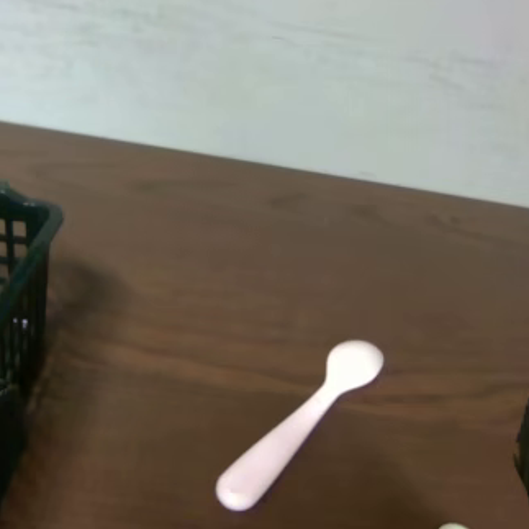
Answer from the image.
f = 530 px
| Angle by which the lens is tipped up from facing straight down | 56° |
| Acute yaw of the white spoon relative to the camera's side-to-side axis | 50° |
